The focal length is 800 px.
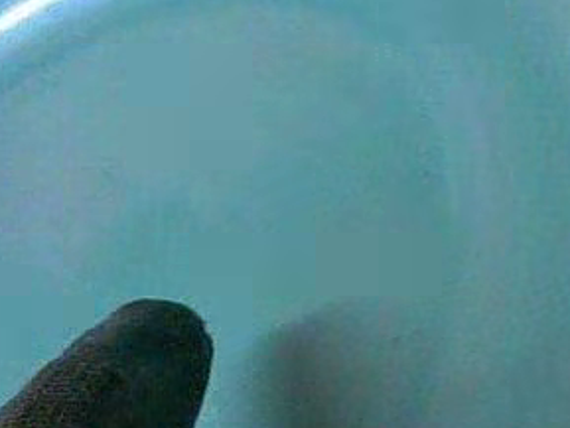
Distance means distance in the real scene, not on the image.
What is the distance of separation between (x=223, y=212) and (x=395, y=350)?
0.042 meters

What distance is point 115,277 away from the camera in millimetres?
139

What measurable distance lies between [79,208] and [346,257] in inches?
2.33

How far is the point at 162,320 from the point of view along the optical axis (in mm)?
94

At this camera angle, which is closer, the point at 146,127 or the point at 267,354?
the point at 267,354

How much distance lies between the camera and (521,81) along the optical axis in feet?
0.351

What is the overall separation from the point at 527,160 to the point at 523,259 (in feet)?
0.046

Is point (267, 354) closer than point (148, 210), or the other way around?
point (267, 354)

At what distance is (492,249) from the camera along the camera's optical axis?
103 mm

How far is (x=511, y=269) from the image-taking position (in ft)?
0.322

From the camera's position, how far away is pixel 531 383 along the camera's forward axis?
86mm

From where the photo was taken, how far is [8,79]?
189 mm

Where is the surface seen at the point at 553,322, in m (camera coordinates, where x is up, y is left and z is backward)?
(-0.012, -0.031, -0.087)

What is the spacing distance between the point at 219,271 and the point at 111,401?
2.03 inches

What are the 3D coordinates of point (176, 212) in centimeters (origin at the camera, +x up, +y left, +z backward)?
(0.0, 1.8, -14.0)

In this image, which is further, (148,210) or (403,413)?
(148,210)

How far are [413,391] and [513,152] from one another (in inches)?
1.37

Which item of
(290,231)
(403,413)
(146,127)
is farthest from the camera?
(146,127)

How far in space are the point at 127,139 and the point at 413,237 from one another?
2.65 inches

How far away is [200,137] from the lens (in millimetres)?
147

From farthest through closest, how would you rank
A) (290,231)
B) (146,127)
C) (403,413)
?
1. (146,127)
2. (290,231)
3. (403,413)

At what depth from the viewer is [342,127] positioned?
5.20 inches

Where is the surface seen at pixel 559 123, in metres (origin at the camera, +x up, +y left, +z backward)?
(0.012, -0.035, -0.098)
